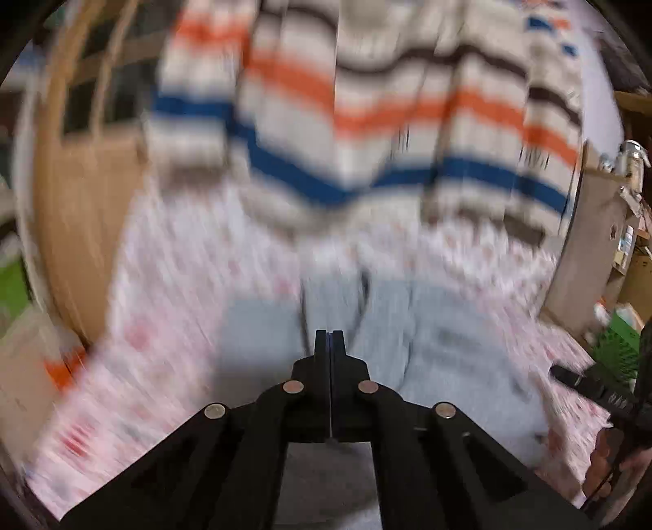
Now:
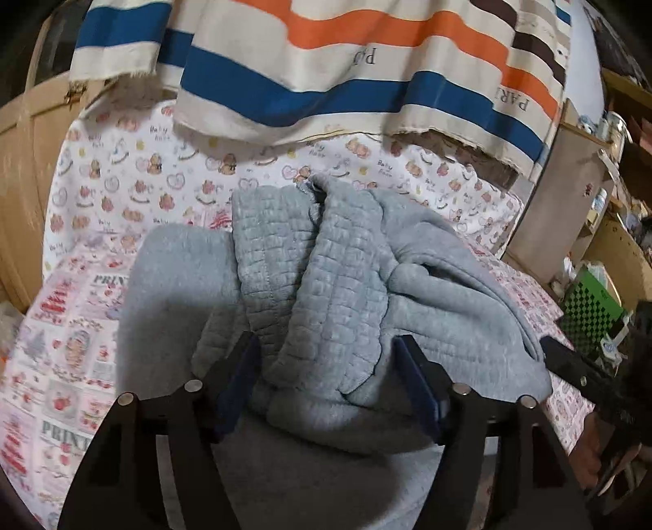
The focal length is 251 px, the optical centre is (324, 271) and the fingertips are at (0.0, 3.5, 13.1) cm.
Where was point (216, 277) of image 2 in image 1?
[289, 338]
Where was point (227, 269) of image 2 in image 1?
[297, 333]
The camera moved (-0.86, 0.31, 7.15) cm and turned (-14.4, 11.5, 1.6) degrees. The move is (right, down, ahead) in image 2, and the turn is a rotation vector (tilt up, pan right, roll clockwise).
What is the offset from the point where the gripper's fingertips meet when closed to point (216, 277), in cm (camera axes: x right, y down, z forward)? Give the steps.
Match in image 1: (289, 338)
Lens distortion: too large to triangulate
Depth ≈ 16.0 cm
Right of the camera ≈ -7.4 cm
Down from the camera ≈ 0.4 cm
Offset = (right, down, depth) - fingertips = (-7.4, 0.4, 16.0) - (0.0, 3.5, 13.1) = (-7.4, -3.1, 2.9) cm
If I closed now, would that point be between the fingertips? no
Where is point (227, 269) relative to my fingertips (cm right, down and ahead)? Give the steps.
Match in image 1: (297, 333)
Lens distortion: too large to triangulate
Depth ≈ 16.6 cm
Right of the camera ≈ -6.8 cm
Down from the camera ≈ -0.2 cm
Offset = (right, down, depth) - fingertips = (-6.8, -0.2, 16.6) - (0.0, 3.5, 13.1) = (-6.8, -3.7, 3.5) cm
If I closed now, would that point be between the fingertips? no
